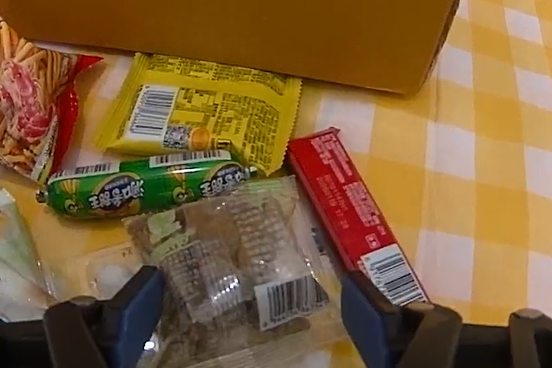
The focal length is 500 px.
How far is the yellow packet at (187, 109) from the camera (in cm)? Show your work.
Physical span: about 8.7 cm
Edges: (116, 99), (292, 126)
Span in the image = sqrt((292 - 116)^2 + (126 - 99)^2) = 178 px
Depth = focal length * physical span / span in the image = 500 * 8.7 / 178 = 24.4 cm
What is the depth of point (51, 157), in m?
0.218
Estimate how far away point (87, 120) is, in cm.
23.8
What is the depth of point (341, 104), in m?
0.247
